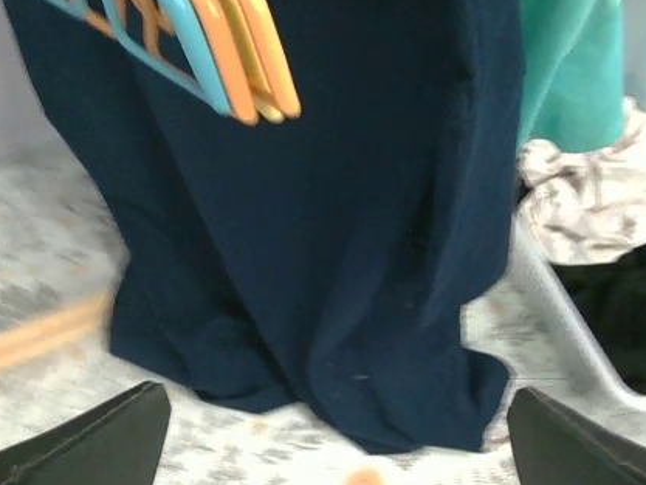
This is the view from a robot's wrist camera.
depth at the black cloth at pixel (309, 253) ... 459 mm
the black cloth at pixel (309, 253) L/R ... left
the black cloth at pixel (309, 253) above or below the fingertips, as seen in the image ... above
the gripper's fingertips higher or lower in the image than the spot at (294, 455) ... higher
